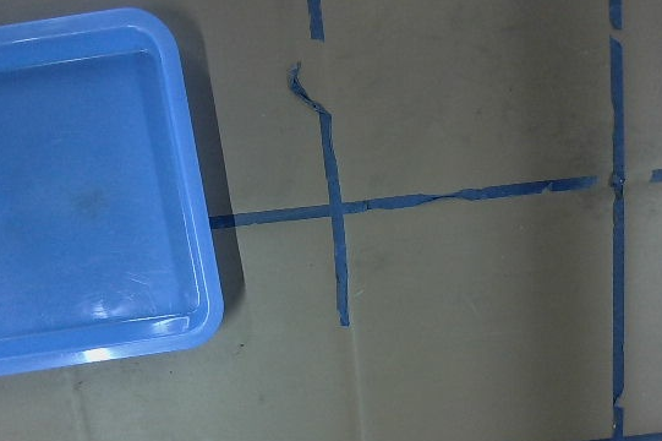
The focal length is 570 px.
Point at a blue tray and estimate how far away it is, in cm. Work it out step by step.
Position in the image: (74, 251)
Endpoints: (32, 22), (81, 362)
Size in the image = sqrt((81 - 32)^2 + (362 - 22)^2) = 344 px
Real size: about 26.3 cm
Depth = focal length * real size / size in the image = 570 * 26.3 / 344 = 43.6 cm
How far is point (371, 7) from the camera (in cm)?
44.4
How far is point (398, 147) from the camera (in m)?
0.464
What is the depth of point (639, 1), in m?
0.446
